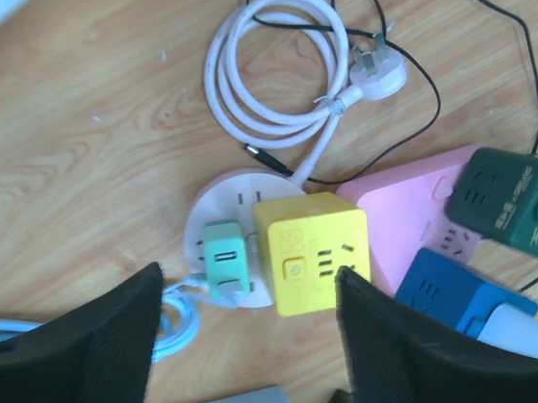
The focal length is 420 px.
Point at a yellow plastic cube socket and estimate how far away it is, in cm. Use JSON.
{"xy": [313, 225], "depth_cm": 23.6}
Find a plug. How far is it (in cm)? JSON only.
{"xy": [377, 73], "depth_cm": 27.7}
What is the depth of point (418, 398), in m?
0.074
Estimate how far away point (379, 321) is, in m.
0.095
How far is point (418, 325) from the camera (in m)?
0.088
